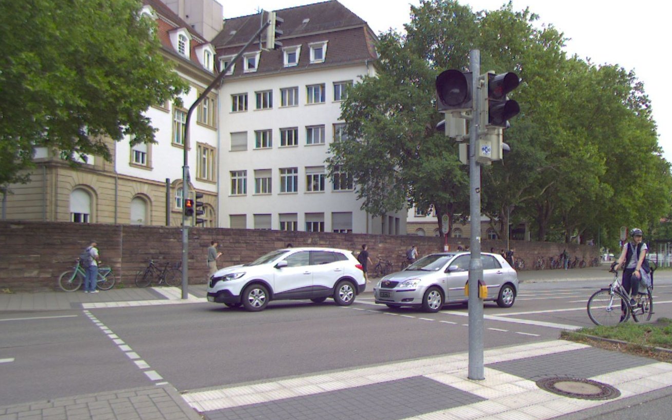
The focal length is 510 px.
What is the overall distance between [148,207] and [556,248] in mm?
33548

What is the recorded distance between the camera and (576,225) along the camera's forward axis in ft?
178

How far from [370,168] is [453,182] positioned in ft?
21.6

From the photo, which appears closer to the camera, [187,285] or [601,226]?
[187,285]

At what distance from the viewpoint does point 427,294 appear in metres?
12.0

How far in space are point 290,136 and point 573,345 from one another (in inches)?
1404

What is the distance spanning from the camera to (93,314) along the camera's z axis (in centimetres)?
1173

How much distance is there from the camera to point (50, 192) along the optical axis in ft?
95.7

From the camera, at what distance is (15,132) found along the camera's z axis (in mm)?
13547

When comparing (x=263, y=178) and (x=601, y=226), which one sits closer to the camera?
(x=263, y=178)

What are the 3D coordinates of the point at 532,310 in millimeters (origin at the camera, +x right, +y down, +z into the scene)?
(4438, 2189, 11178)

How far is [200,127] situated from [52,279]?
2591 cm

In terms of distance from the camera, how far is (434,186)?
85.8ft

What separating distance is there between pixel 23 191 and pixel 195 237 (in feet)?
49.2

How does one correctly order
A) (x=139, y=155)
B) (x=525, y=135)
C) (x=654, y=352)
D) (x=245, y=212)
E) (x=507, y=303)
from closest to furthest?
1. (x=654, y=352)
2. (x=507, y=303)
3. (x=525, y=135)
4. (x=139, y=155)
5. (x=245, y=212)

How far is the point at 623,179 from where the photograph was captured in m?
34.8

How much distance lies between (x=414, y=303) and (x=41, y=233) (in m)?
12.9

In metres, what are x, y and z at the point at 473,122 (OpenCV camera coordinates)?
(1.51, -0.92, 5.56)

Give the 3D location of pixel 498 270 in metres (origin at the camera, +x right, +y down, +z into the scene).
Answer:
(4.29, 1.54, 13.13)

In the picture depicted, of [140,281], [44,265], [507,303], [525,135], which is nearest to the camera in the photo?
[507,303]

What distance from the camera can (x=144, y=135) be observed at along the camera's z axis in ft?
56.4

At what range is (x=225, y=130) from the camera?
43017mm
